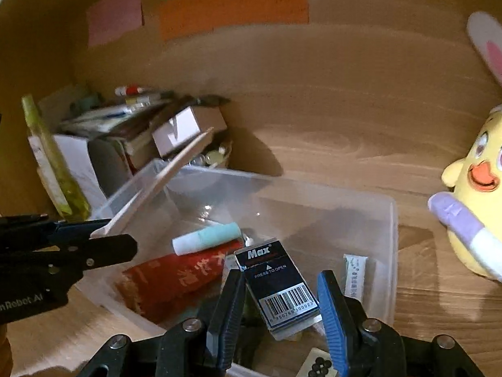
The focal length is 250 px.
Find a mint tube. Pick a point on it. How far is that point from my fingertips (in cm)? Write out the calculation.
Where the fingertips would meet: at (281, 286), depth ≈ 12.9 cm
Mint tube: at (207, 237), depth ≈ 24.7 cm
Forward = object depth − fingertip depth = 24.7 − 12.9 = 11.8 cm
Right of the fingertips ≈ -7.4 cm
Down from the fingertips ≈ -1.5 cm
Straight-line distance = √(forward² + right² + down²) = √(11.8² + (-7.4)² + (-1.5)²) = 14.0 cm
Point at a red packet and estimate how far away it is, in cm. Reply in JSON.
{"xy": [174, 276], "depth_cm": 21.2}
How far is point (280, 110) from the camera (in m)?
0.299
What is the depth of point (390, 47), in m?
0.208
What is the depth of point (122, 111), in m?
0.243
